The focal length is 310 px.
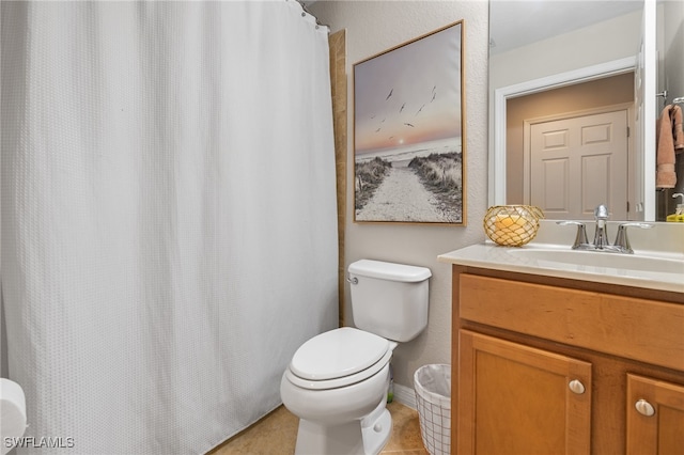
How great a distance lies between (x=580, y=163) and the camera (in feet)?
3.87

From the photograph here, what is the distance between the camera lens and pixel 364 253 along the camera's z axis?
5.81ft

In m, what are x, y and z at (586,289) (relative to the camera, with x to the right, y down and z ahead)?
(0.59, 0.15, 0.76)

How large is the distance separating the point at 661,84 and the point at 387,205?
1088mm

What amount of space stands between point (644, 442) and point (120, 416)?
4.79ft

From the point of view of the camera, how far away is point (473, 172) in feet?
4.58

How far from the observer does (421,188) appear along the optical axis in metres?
1.54

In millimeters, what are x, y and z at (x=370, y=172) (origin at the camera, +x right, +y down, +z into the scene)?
(155, -301, 1717)

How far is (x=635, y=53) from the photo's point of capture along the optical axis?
1.09 m

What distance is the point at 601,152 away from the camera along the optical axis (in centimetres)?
116

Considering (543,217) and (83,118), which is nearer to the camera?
(83,118)

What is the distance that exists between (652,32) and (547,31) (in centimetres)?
32

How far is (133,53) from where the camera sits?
3.51ft

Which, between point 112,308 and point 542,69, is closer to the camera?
point 112,308

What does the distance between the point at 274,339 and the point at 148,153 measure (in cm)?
98

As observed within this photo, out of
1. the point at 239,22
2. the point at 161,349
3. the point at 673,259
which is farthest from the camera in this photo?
the point at 239,22

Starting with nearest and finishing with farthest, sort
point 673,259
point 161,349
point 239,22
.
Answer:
point 673,259 < point 161,349 < point 239,22

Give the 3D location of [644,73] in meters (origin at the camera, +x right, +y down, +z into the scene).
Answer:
(1.04, -0.53, 1.08)

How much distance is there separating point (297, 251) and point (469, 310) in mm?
944

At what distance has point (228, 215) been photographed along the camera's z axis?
4.37 feet

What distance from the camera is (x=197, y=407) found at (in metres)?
1.24

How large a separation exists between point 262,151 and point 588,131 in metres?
1.32

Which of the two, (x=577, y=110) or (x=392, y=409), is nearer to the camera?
(x=577, y=110)
